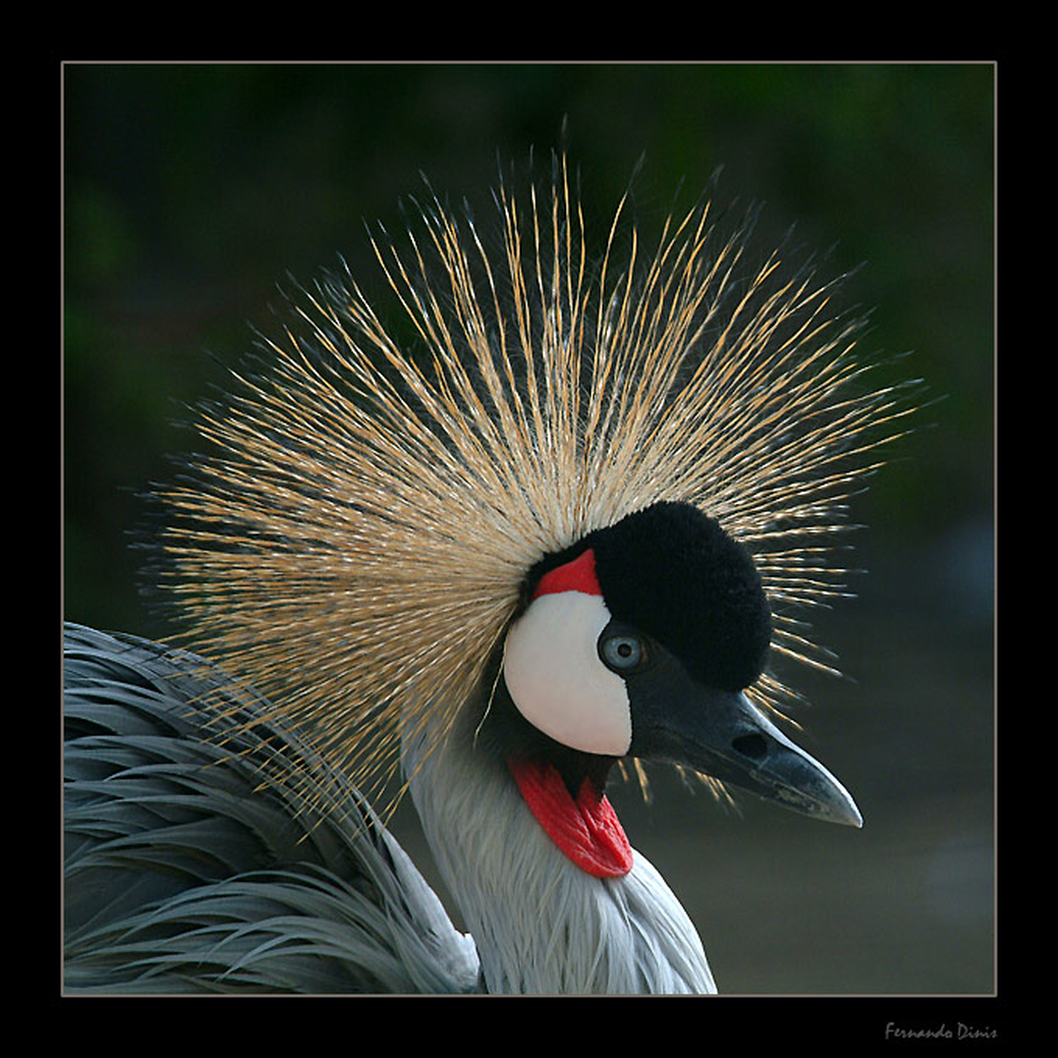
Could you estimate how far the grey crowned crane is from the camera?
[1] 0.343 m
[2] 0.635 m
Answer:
[2]
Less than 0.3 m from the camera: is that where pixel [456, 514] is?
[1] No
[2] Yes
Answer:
[1]
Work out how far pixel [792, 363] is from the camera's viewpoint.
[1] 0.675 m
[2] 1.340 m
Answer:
[1]
